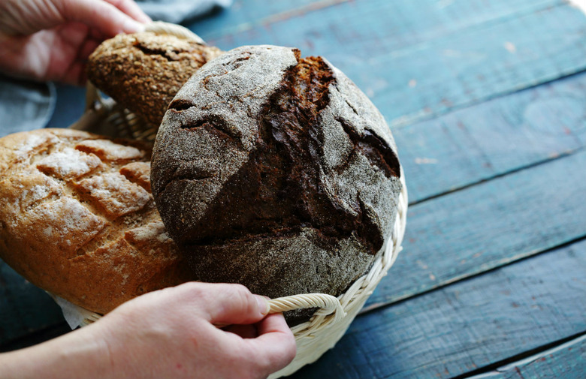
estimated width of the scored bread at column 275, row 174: 201mm
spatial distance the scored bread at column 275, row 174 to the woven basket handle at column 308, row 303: 101mm
